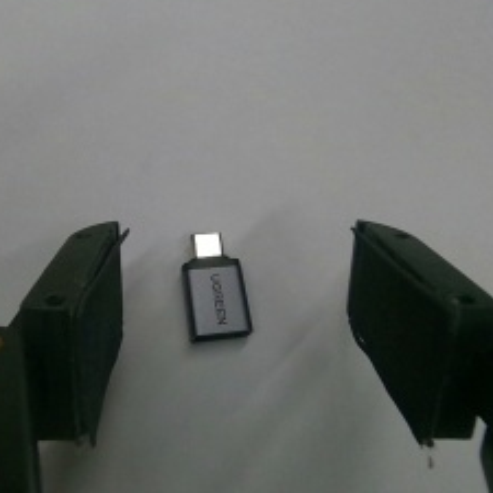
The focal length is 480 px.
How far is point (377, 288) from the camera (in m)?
0.086
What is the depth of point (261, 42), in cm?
16.0
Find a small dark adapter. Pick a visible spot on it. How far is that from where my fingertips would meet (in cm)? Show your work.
Where the fingertips would meet: pixel (229, 261), depth: about 11.4 cm
Small dark adapter: pixel (213, 274), depth: about 11.4 cm
Forward = object depth - fingertip depth = 11.4 - 11.4 = 0.0 cm
Right of the fingertips: about -0.4 cm
Down from the fingertips: about 0.3 cm
Distance = sqrt(forward^2 + right^2 + down^2) = sqrt(0.0^2 + (-0.4)^2 + 0.3^2) = 0.5 cm
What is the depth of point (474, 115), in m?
0.157
